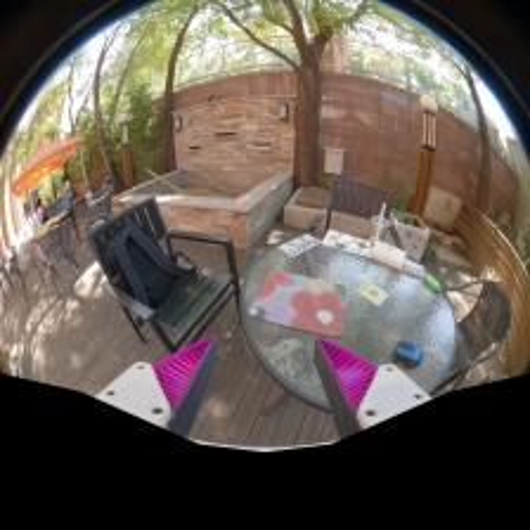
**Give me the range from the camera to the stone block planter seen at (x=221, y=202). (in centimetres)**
204.5 centimetres

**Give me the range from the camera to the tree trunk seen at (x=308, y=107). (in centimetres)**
241.9 centimetres

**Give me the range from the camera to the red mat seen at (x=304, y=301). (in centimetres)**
58.0 centimetres

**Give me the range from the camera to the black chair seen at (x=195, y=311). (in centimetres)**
93.8 centimetres

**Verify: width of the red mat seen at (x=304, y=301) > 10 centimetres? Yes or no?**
yes

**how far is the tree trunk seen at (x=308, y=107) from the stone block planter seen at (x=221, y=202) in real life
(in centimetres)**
210.3 centimetres

